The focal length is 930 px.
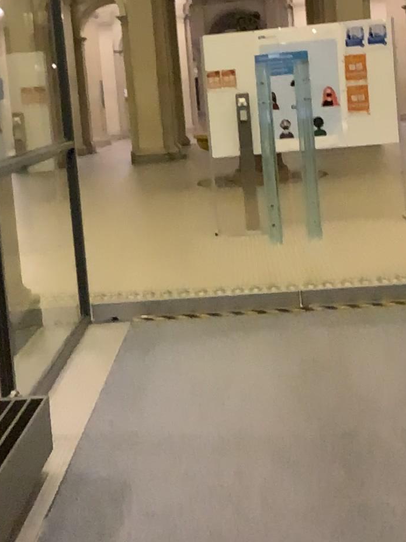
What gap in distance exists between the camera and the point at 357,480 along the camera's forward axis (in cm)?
335

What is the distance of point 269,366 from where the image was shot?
4.67 meters

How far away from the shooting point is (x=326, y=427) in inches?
151

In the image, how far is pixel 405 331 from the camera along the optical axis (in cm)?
503

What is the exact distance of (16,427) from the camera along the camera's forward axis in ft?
11.0

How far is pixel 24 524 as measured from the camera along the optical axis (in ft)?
10.2

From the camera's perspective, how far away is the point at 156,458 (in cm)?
365

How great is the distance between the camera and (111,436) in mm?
3884
